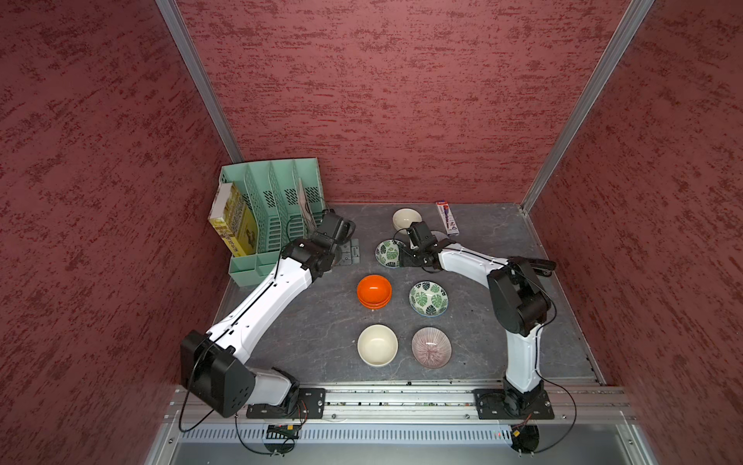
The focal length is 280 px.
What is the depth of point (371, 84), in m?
0.868
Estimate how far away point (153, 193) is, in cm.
69.2
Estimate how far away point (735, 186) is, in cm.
53.6
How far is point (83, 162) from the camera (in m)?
0.528
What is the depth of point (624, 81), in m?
0.778
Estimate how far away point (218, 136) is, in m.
0.971
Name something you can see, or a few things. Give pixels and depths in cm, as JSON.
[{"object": "small orange bowl", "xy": [374, 291], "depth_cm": 92.4}, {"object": "large orange bowl", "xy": [371, 297], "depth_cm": 90.8}, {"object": "grey booklet in organizer", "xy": [308, 215], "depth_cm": 105.2}, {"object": "large cream bowl", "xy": [377, 345], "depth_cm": 83.9}, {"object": "white pencil lead box", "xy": [446, 212], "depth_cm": 118.9}, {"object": "yellow book", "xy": [230, 215], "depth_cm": 86.9}]
